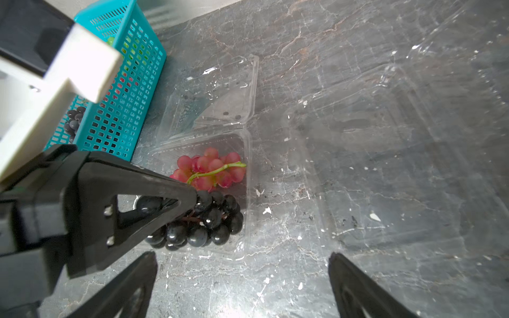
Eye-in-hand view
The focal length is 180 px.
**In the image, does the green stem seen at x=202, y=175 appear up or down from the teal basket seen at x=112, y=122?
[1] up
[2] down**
[2]

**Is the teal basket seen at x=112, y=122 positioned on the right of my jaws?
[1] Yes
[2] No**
[2]

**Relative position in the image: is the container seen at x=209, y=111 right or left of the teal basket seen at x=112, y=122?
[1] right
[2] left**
[1]

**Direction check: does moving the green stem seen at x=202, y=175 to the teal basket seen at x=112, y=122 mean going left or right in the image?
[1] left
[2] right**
[1]

